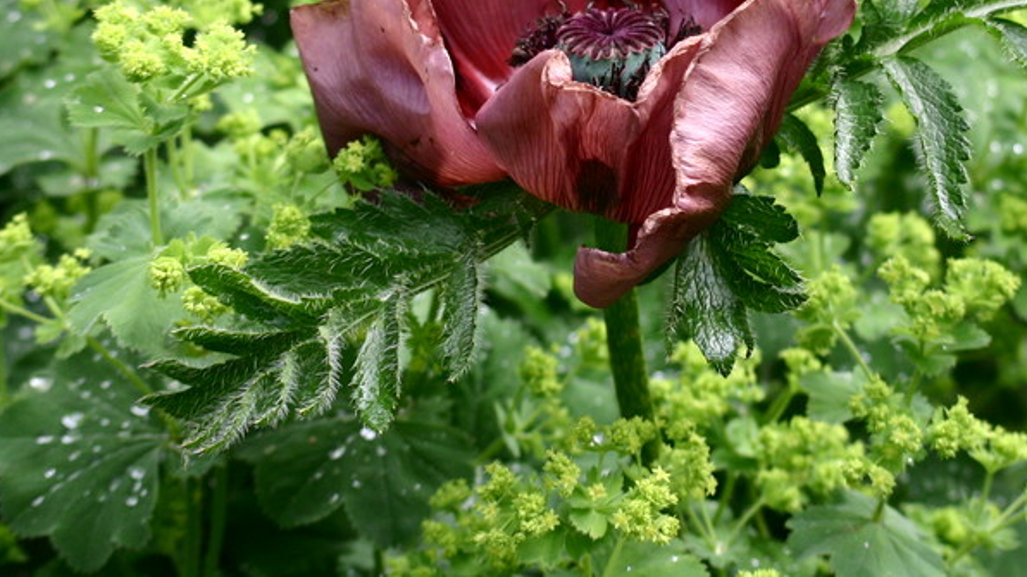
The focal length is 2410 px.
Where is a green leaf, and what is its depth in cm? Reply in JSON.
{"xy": [336, 312], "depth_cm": 43.7}
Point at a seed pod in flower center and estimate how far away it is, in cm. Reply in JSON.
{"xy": [612, 45], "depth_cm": 47.6}
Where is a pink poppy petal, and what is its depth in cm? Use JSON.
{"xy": [728, 114], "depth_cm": 42.2}
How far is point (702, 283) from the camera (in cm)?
43.6
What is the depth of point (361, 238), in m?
0.442
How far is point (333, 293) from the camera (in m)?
0.437
